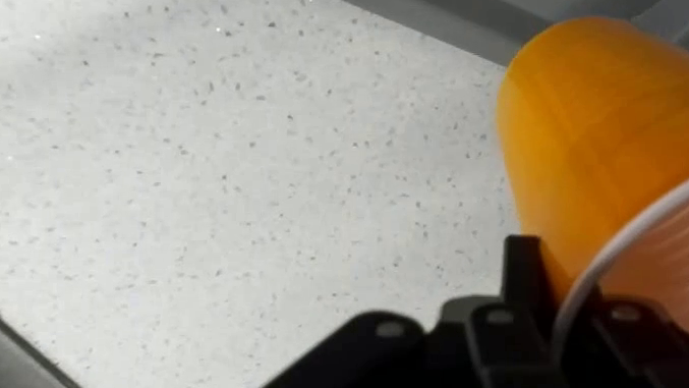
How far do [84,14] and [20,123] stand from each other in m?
0.06

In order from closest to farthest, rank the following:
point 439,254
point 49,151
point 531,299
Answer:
point 531,299 < point 49,151 < point 439,254

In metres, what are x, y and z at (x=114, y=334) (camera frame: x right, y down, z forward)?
(-0.119, 0.073, 0.395)

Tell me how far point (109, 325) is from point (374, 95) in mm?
186

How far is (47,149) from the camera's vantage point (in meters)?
0.33

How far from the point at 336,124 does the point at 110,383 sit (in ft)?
0.67

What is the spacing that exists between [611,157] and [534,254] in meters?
0.03

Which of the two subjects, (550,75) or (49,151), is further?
(49,151)

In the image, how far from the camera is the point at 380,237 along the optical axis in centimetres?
36.7

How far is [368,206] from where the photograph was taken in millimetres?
355

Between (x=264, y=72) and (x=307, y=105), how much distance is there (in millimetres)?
23

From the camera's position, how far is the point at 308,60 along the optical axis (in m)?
0.31

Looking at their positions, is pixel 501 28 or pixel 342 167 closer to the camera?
pixel 501 28

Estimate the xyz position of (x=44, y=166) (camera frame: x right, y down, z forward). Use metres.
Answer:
(-0.130, -0.012, 0.336)

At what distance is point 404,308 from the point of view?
0.40m

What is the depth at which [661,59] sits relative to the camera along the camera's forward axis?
17.3cm

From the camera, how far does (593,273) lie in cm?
13.3

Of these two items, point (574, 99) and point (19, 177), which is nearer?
point (574, 99)

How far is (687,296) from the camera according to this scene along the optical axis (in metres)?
0.20

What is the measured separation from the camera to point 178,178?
34.2 cm

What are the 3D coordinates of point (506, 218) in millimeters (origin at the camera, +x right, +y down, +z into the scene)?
(80, 12, 363)

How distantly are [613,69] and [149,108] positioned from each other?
207 millimetres

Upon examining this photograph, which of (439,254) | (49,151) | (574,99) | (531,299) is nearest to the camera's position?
(531,299)
